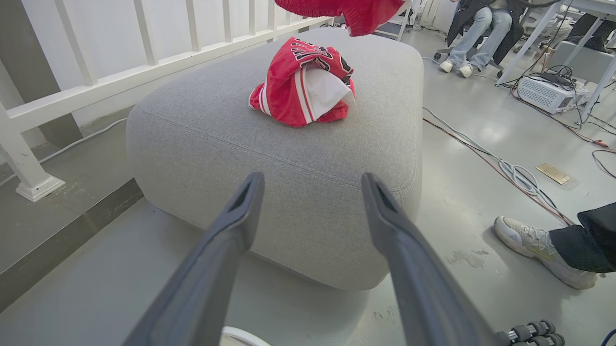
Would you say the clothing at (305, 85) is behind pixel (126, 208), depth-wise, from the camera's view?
No
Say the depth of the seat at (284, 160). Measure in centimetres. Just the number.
35.5
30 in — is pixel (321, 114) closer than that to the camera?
Yes
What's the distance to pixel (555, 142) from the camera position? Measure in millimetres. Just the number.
1321
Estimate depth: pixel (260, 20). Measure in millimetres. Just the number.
1226
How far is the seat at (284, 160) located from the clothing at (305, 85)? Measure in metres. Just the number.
0.118
